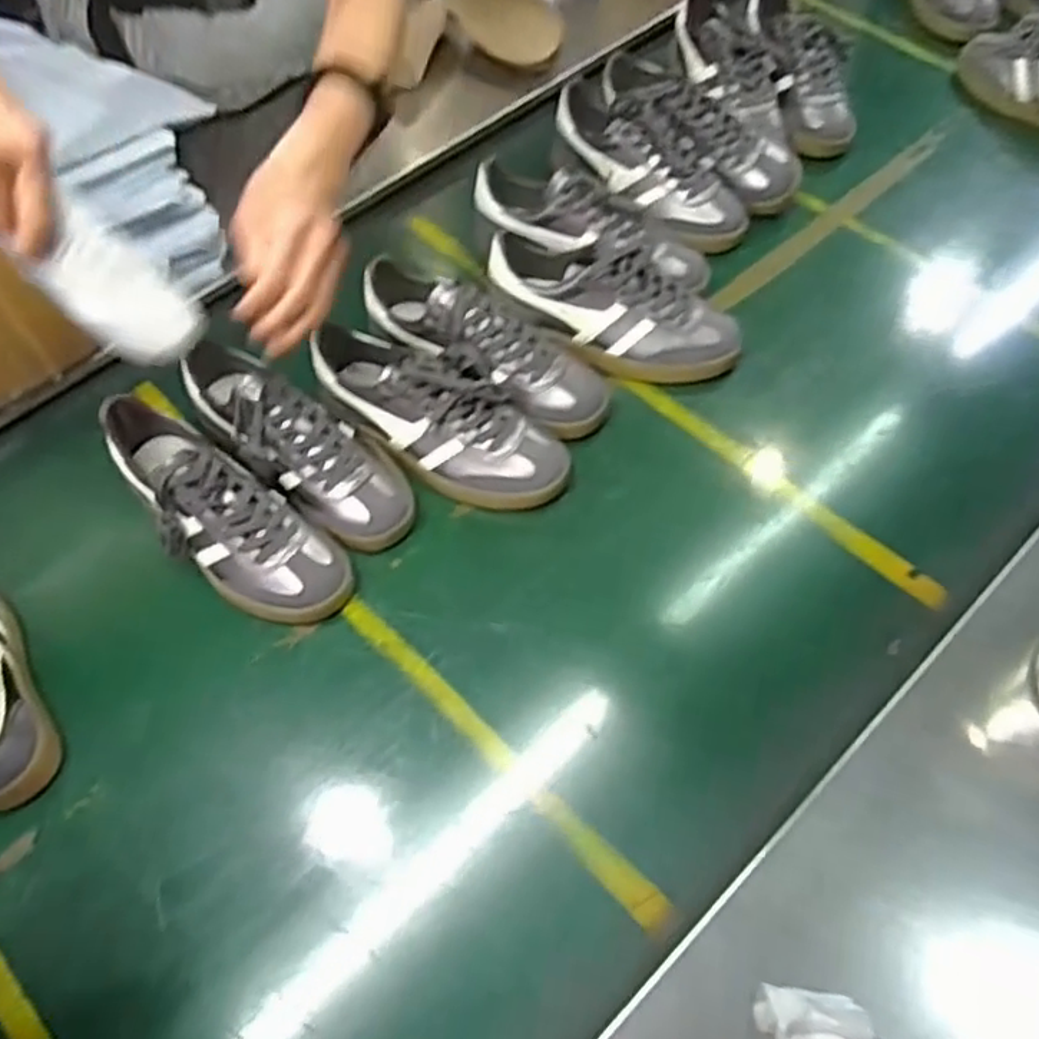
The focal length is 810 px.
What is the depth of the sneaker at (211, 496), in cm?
68.2
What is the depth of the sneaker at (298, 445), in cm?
71.2
